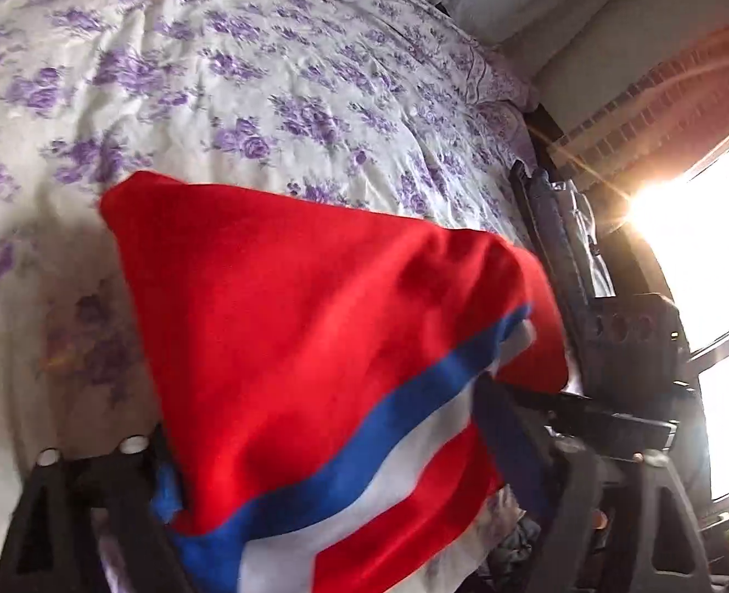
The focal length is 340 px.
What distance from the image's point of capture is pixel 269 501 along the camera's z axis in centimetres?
8.3

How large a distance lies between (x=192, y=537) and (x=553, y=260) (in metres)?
0.568

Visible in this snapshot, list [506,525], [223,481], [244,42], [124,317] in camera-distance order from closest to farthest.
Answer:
[223,481], [124,317], [506,525], [244,42]

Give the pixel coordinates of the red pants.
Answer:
(299, 322)

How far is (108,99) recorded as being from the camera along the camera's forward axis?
138 mm

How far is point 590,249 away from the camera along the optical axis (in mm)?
531

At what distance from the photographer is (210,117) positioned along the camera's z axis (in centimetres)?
19.1

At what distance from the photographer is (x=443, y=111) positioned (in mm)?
552

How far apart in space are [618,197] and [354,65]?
2.438 ft

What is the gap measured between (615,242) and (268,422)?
1.009m

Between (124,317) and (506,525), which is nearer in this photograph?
(124,317)

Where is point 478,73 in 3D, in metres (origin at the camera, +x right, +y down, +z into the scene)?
(0.286, -0.541, 0.663)

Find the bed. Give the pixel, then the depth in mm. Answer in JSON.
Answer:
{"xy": [190, 63], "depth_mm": 195}

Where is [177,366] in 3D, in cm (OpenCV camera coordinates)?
(-4.6, 1.8, 7.4)

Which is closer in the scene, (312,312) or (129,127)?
(312,312)

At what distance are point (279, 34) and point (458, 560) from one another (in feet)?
1.729

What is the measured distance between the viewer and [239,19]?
0.886 ft

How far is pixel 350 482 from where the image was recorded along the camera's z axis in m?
0.093

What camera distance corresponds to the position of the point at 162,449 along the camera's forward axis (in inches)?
2.87
